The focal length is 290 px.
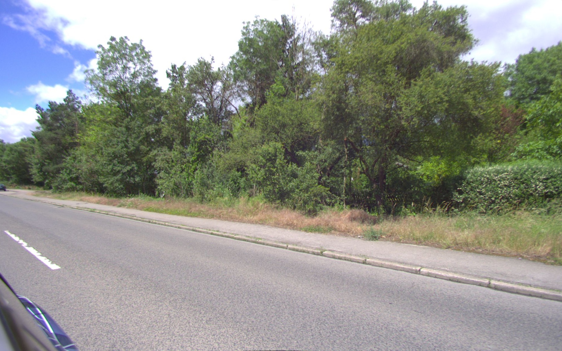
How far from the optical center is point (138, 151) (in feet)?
78.7

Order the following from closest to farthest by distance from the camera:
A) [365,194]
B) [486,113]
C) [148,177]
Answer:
[486,113]
[365,194]
[148,177]

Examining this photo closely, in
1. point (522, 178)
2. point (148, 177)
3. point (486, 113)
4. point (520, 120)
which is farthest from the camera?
point (148, 177)

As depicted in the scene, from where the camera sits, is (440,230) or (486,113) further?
(486,113)

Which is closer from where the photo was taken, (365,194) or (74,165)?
(365,194)

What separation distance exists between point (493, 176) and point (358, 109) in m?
4.81

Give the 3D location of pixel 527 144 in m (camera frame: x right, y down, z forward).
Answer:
(9.39, -1.11, 10.93)

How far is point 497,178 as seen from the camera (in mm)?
8939

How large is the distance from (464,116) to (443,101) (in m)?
2.16

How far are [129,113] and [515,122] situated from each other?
28.0 metres

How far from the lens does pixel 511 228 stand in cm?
658

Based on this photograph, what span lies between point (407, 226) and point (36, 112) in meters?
41.4

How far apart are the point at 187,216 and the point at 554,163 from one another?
43.0 feet

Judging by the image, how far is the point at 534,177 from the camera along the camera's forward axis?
8310mm

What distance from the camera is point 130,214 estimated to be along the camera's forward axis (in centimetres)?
1465

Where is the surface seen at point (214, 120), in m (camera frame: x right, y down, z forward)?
(-5.10, -4.34, 23.91)

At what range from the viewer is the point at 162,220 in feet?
40.3

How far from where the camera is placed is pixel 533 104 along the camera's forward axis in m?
11.9

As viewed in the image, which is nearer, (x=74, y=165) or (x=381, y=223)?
(x=381, y=223)

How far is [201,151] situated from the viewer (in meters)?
19.7

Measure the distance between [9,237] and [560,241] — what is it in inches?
508

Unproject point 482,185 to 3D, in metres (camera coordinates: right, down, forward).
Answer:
(6.45, 0.33, 9.14)

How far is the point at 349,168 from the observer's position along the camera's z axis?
1633cm
